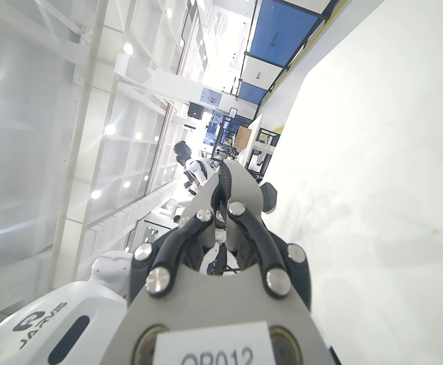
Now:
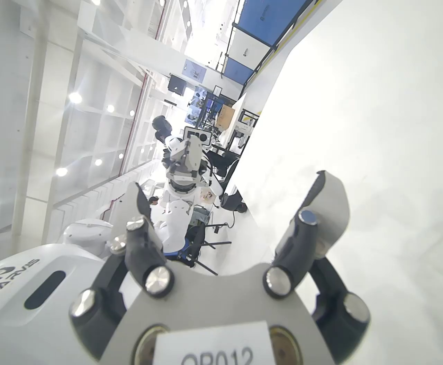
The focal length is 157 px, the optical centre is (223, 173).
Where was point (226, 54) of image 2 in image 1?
[240, 79]
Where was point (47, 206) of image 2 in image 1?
[82, 226]
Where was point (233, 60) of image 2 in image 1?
[247, 83]
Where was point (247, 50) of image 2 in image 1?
[260, 73]
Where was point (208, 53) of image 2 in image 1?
[223, 80]
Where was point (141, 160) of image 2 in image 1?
[163, 181]
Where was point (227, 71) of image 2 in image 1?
[241, 94]
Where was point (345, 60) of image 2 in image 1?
[373, 86]
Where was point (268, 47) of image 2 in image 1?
[280, 68]
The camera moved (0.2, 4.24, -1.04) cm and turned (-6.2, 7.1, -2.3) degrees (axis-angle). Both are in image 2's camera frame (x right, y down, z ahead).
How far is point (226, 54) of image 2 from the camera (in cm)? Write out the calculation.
In image 1: (240, 79)
Lens distortion: small
With the camera's turn undone = (240, 79) rotated by (6.2, -7.1, 2.3) degrees = (225, 56)
Disparity in y = 56 - 54 = 2 px, too small to triangulate
Depth ≈ 389.7 cm
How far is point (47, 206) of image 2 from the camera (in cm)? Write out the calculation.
In image 1: (82, 226)
Lens distortion: too large to triangulate
Depth ≈ 301.7 cm
